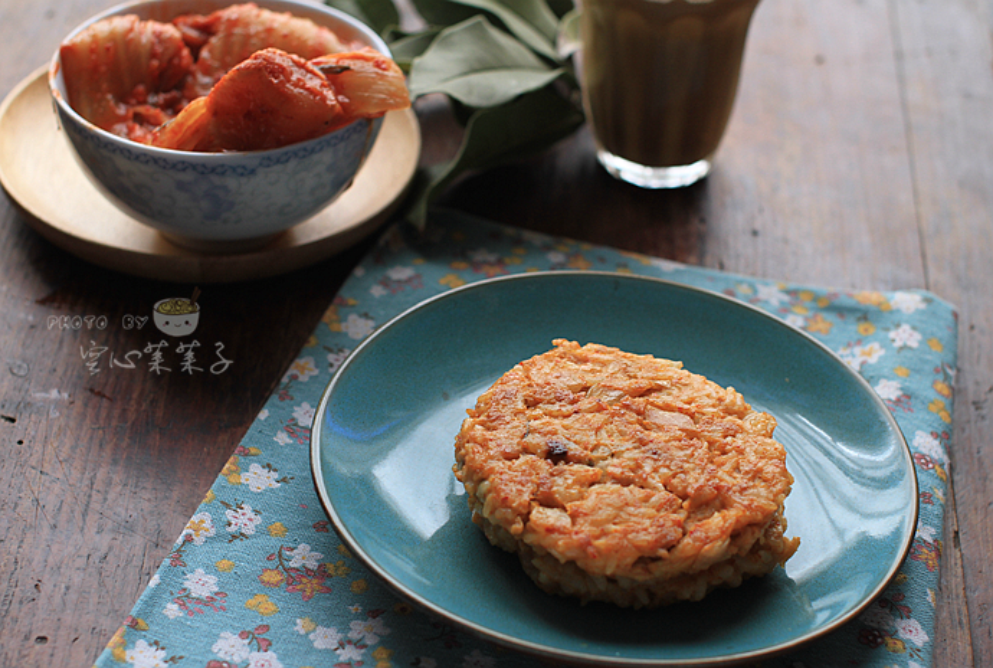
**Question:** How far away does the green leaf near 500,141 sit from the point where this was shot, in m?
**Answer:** Estimated at 0.512 m.

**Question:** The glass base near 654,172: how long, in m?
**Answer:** My estimate is 0.044 m.

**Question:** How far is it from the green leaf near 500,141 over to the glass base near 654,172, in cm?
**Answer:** Roughly 6.7 cm.

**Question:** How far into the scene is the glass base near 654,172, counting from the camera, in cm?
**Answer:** Roughly 53.4 cm.

